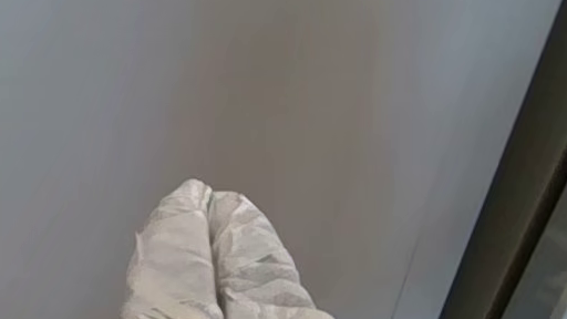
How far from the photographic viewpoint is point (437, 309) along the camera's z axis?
0.72 metres

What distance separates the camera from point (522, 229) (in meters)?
0.67

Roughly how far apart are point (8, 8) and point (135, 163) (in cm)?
12.3

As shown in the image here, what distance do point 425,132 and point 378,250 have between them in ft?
0.37

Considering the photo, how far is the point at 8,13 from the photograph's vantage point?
32.8cm

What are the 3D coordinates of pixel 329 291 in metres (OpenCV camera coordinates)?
(0.036, 0.109, 0.605)

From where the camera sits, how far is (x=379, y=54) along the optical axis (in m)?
0.48

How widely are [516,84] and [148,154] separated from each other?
30.0cm

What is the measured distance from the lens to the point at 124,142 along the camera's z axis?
1.327 ft

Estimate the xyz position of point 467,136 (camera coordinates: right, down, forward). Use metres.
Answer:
(0.134, -0.015, 0.585)

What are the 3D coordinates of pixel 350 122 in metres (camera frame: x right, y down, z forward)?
(0.041, -0.023, 0.501)

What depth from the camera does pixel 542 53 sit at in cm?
60.7

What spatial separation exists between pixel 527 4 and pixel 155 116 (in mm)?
274

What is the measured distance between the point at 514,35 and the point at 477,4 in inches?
2.19

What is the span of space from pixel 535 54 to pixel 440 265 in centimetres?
20.0

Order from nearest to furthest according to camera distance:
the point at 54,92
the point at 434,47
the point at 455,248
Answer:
the point at 54,92, the point at 434,47, the point at 455,248

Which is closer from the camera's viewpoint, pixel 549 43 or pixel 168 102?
pixel 168 102

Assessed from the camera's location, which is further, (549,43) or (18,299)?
(549,43)

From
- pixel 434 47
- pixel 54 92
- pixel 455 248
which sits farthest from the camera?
pixel 455 248

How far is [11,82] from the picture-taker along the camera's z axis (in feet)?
1.14

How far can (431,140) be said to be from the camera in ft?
1.84

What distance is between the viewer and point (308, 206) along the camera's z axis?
1.724ft

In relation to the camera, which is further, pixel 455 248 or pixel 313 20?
pixel 455 248
